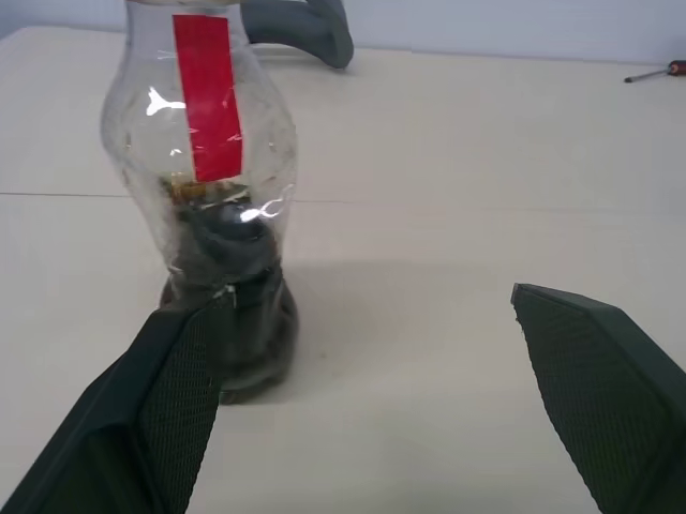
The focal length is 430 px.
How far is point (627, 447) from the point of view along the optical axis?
0.065 m

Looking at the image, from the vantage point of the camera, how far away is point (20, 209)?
24.4 cm

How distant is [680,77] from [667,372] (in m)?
0.691

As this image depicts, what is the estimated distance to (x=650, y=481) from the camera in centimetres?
6.1

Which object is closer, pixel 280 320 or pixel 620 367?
pixel 620 367

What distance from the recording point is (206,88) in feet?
0.346

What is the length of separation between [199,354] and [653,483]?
0.245 feet

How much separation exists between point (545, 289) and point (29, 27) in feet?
2.133

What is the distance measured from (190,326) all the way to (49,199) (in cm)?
23.8

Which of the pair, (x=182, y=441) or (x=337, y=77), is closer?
(x=182, y=441)

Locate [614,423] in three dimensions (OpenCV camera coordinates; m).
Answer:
(0.044, 0.027, 0.067)

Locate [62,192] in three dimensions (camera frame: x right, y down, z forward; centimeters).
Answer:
(-17.3, -4.1, 26.0)

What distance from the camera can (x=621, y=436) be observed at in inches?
2.61

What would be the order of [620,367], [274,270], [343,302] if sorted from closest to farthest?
[620,367], [274,270], [343,302]

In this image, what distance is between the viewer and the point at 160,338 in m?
0.070

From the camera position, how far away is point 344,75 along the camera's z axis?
446mm

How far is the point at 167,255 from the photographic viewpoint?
0.135 metres

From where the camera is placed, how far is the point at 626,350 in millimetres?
66

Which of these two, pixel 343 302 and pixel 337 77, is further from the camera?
pixel 337 77

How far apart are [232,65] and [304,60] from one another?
40.0 cm

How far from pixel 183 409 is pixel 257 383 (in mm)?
105

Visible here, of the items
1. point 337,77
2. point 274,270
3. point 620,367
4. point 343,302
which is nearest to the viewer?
point 620,367

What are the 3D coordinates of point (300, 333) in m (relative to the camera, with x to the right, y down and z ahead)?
(-0.019, 0.034, 0.194)
